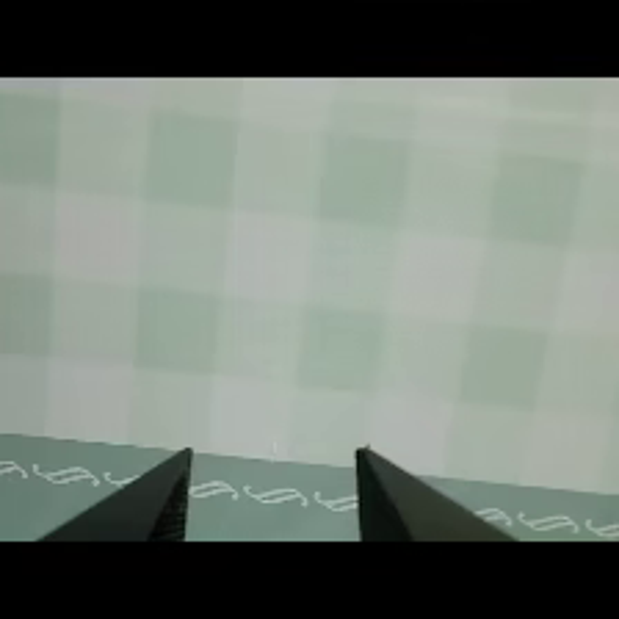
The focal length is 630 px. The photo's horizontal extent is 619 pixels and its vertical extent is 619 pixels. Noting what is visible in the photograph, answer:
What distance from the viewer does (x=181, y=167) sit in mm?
299

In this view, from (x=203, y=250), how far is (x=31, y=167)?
8.8 cm

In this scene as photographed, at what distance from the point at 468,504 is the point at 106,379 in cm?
19.9

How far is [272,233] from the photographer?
1.006ft

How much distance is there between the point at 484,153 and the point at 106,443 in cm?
23.4

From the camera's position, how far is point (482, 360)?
32.1 centimetres

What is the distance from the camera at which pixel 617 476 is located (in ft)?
1.097

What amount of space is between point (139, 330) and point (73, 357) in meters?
0.036

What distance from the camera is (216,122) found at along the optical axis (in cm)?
29.6

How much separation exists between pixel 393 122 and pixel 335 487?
184 mm

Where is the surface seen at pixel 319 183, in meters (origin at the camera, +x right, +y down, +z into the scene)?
(0.024, -0.077, 0.303)

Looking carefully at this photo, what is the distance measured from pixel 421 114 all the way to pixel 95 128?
15.2 centimetres

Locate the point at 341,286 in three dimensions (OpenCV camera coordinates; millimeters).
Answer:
(36, -29, 312)

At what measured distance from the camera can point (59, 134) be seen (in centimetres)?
29.4

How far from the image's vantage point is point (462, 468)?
13.05 inches

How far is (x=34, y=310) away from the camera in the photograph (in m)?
0.310

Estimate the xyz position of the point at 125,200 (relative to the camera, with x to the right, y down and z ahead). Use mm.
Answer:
(-68, -68, 301)

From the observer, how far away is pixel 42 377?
1.037 ft
